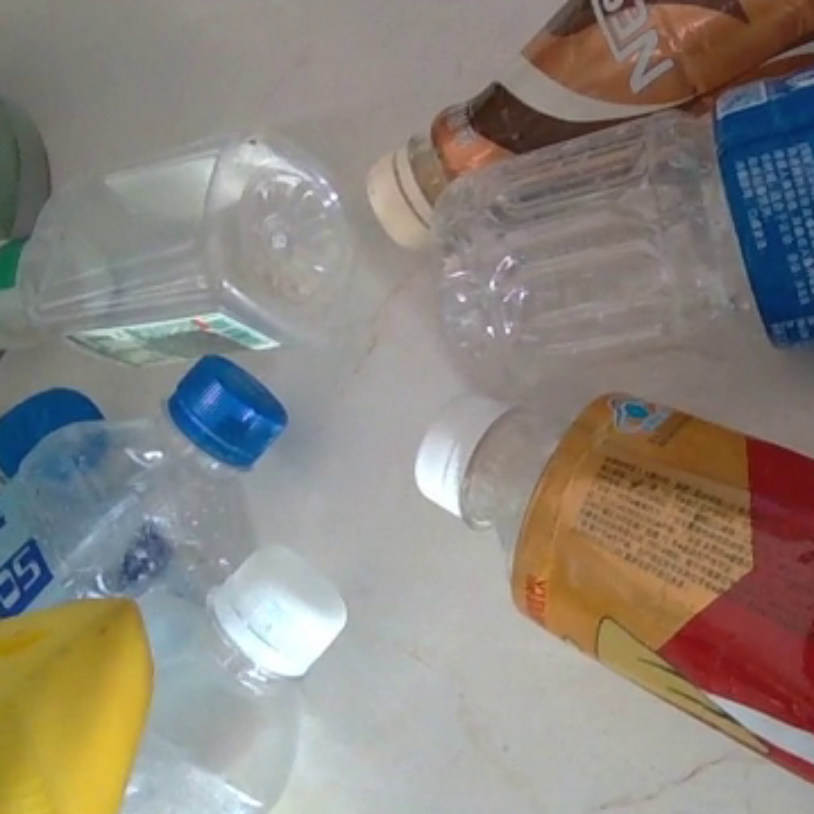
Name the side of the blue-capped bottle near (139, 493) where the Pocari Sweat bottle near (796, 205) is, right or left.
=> right
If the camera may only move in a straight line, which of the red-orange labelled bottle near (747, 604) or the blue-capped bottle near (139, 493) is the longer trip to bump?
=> the blue-capped bottle
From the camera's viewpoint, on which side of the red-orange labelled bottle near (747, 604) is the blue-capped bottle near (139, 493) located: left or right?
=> left
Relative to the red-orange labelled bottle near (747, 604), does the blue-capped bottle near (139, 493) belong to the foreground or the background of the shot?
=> the background
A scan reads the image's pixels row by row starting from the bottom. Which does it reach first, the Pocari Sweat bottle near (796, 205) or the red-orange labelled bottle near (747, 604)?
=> the red-orange labelled bottle
